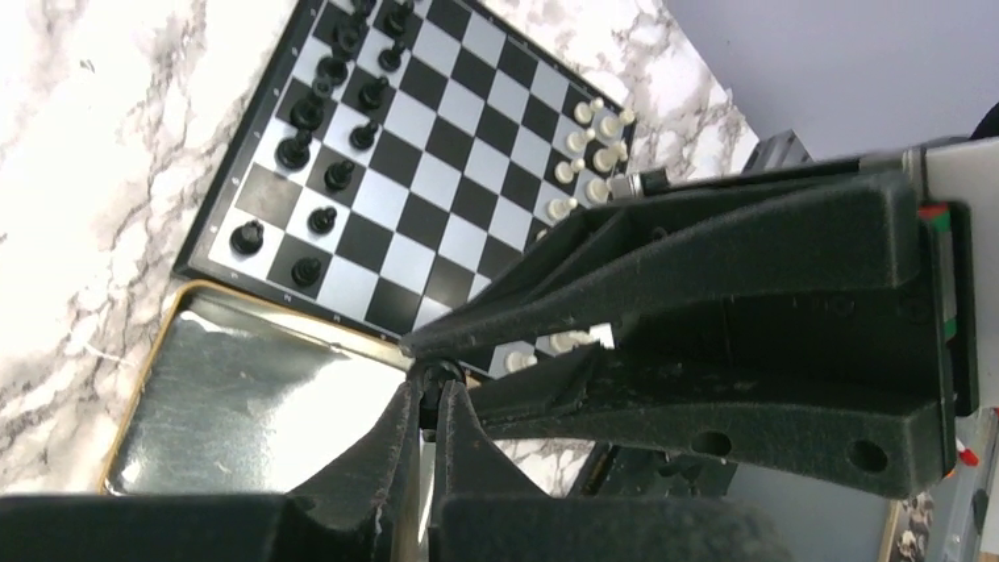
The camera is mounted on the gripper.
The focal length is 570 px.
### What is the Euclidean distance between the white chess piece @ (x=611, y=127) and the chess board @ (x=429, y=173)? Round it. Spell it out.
eighteen centimetres

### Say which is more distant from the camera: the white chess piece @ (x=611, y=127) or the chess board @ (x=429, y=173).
the white chess piece

